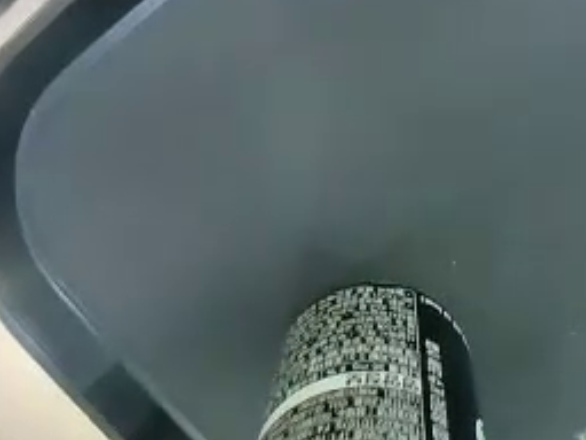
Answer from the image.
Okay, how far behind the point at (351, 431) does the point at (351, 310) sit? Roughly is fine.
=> 54 mm.
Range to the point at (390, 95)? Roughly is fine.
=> That's 206 mm.
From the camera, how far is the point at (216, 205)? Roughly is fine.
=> It's roughly 219 mm from the lens.
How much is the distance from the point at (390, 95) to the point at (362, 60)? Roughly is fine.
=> 11 mm or so.
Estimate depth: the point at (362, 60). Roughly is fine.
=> Estimated at 204 mm.
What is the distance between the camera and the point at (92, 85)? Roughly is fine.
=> I'd say 212 mm.
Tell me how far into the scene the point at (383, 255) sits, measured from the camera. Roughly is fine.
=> Depth: 220 mm.
